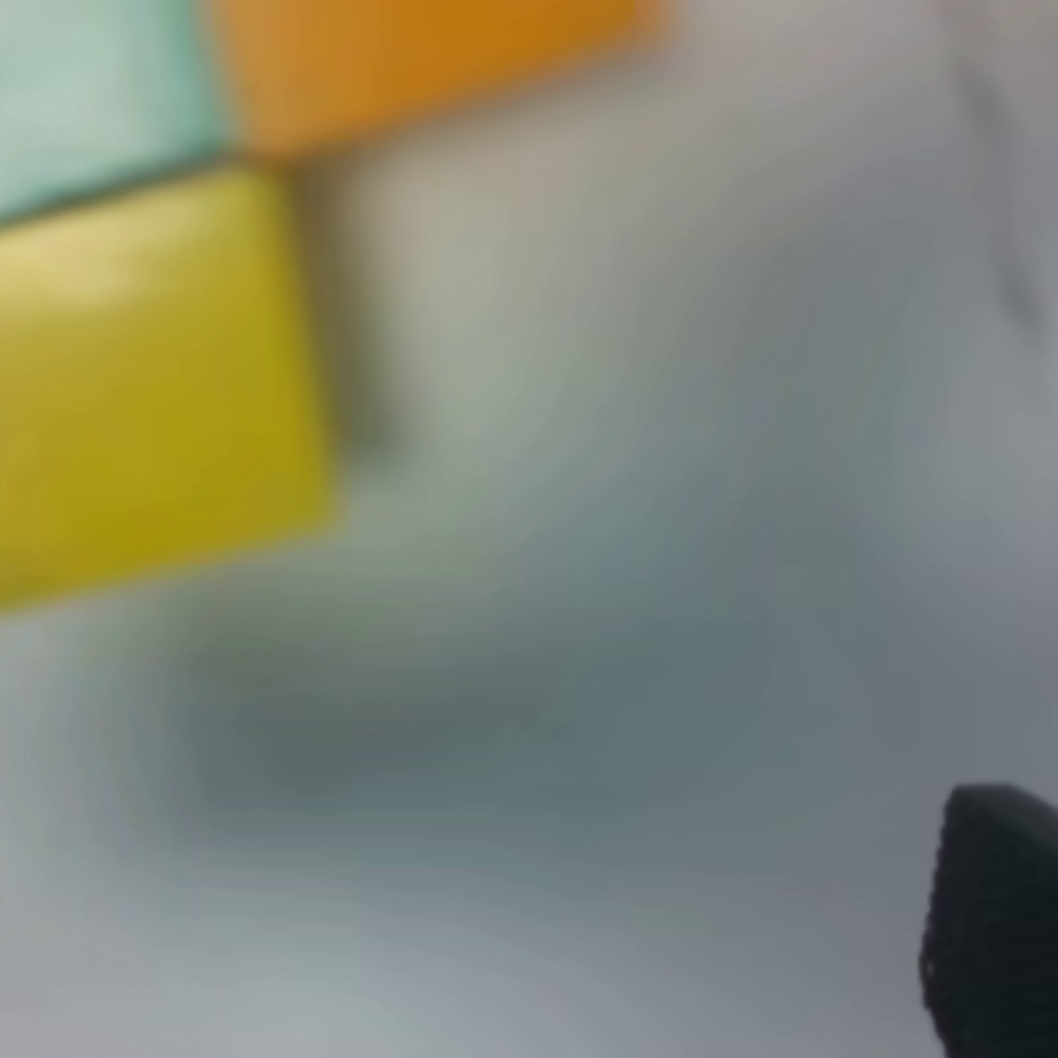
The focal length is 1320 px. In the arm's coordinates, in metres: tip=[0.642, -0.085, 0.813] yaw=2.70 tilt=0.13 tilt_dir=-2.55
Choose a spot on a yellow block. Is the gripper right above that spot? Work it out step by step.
Yellow block: pixel (111, 373)
Where the gripper would land: (357, 668)
Offset right in the picture ≈ -0.026 m
Offset up in the picture ≈ 0.042 m
Picture right, in the arm's axes = (cos(yaw), sin(yaw)) = (cos(2.70), sin(2.70)) = (-0.904, 0.427)
Picture up, in the arm's axes = (-sin(yaw), cos(yaw)) = (-0.427, -0.904)
Move = offset right × picture right + offset up × picture up = -0.026 × (-0.904, 0.427) + 0.042 × (-0.427, -0.904) = (0.006, -0.049) m
New position = tip + move = (0.642, -0.085) + (0.006, -0.049) = (0.648, -0.134) m
Length of the move = √(0.006² + (-0.049)²) = 0.049 m
Lined up (within 0.02 m)? 0.049 ≥ 0.02, so no
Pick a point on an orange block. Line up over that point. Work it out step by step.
Orange block: pixel (325, 71)
Where the gripper would land: (357, 668)
Offset right in the picture ≈ -0.004 m
Offset up in the picture ≈ 0.070 m
Picture right, in the arm's axes = (cos(yaw), sin(yaw)) = (cos(2.70), sin(2.70)) = (-0.904, 0.427)
Picture up, in the arm's axes = (-sin(yaw), cos(yaw)) = (-0.427, -0.904)
Move = offset right × picture right + offset up × picture up = -0.004 × (-0.904, 0.427) + 0.070 × (-0.427, -0.904) = (-0.026, -0.065) m
New position = tip + move = (0.642, -0.085) + (-0.026, -0.065) = (0.616, -0.150) m
Length of the move = √((-0.026)² + (-0.065)²) = 0.070 m
Lined up to begin with (within 0.02 m)? 0.070 ≥ 0.02, so no
